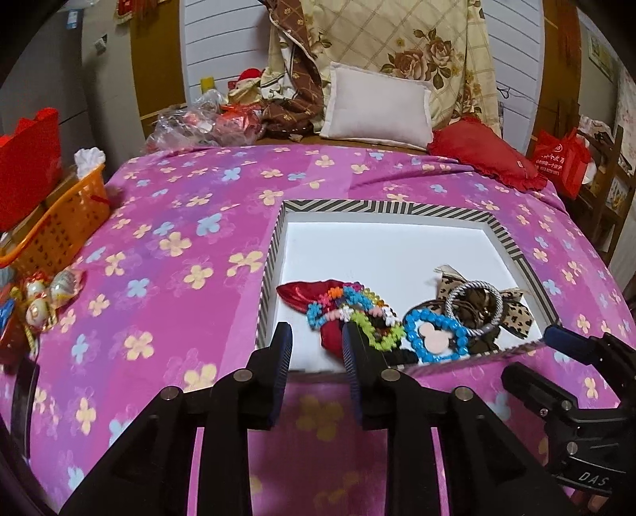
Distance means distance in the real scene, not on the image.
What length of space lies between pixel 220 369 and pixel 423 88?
43.23 inches

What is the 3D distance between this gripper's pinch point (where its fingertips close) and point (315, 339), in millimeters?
87

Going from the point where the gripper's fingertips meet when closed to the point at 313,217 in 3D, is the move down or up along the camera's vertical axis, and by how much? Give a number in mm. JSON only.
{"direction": "up", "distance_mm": 101}

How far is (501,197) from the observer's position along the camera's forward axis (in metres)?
0.44

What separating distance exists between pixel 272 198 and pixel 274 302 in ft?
0.60

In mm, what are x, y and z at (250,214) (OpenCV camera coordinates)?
(-100, -76, 345)

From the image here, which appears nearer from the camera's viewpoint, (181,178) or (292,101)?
(181,178)

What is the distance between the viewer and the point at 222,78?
792 millimetres

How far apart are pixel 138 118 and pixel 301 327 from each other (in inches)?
57.66

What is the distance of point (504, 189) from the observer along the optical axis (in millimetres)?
480

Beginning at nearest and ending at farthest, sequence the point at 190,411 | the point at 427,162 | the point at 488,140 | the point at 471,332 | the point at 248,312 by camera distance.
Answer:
the point at 190,411 < the point at 471,332 < the point at 248,312 < the point at 427,162 < the point at 488,140

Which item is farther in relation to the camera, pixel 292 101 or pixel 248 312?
pixel 292 101

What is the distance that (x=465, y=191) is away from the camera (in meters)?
0.44

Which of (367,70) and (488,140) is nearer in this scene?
(488,140)

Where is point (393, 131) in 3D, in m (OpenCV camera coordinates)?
(0.255, -0.455, 0.709)

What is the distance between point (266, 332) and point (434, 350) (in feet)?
0.49

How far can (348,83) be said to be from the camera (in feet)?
2.38

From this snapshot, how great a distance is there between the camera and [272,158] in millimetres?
529

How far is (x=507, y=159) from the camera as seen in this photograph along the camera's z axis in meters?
0.51

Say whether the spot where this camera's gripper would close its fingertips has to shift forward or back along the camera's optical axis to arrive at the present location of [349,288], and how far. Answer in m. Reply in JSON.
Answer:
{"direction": "forward", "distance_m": 0.087}

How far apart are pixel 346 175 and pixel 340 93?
57.2cm

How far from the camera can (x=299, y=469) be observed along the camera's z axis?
0.435 ft

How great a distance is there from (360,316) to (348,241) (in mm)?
144

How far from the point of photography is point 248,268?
0.908 feet

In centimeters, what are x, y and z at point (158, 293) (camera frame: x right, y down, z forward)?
(-19.0, 3.3, 24.5)

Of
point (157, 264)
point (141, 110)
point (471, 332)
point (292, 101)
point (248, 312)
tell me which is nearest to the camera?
point (471, 332)

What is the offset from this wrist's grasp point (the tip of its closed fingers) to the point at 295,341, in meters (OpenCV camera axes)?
(-0.020, 0.032, 0.079)
